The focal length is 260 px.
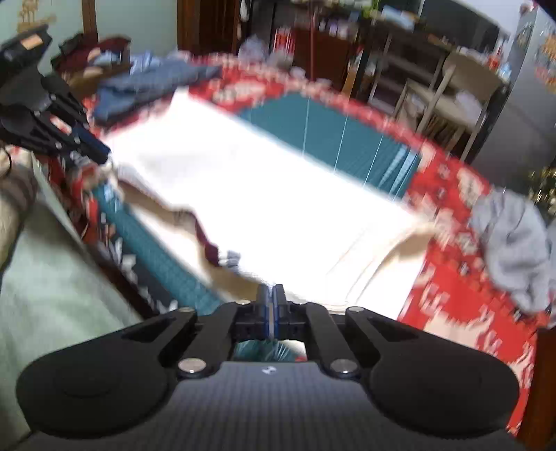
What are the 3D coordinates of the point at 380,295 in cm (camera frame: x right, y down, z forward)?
(10.7, 6.4, 22.2)

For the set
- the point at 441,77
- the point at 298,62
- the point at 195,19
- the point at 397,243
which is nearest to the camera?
the point at 397,243

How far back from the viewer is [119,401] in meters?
0.036

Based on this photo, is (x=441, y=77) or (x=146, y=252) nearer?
(x=146, y=252)

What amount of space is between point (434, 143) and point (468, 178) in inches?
53.70

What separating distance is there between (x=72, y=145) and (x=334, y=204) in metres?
0.304

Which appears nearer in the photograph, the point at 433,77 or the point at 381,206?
the point at 381,206

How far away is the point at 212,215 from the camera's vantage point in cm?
26.4

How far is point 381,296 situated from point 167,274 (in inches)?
8.00

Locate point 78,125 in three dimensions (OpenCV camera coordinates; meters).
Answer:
(-0.220, -0.119, 0.221)

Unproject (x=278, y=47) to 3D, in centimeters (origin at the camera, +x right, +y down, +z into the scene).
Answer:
(9.1, -158.7, 185.8)

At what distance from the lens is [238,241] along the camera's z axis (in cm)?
24.7

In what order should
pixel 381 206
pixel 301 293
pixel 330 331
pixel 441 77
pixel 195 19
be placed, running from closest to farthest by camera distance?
pixel 330 331, pixel 301 293, pixel 381 206, pixel 441 77, pixel 195 19

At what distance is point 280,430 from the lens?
0.035m

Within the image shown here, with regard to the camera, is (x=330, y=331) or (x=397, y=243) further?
(x=397, y=243)

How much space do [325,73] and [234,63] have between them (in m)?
1.424

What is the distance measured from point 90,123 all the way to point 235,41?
2.092 meters

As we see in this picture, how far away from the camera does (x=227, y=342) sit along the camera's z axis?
7.4 centimetres

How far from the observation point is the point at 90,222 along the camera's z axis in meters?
0.266

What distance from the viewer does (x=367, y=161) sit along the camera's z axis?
38.0 centimetres

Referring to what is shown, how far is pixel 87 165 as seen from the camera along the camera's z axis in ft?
0.987

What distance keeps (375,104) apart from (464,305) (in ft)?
6.582

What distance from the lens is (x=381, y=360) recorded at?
0.173 ft
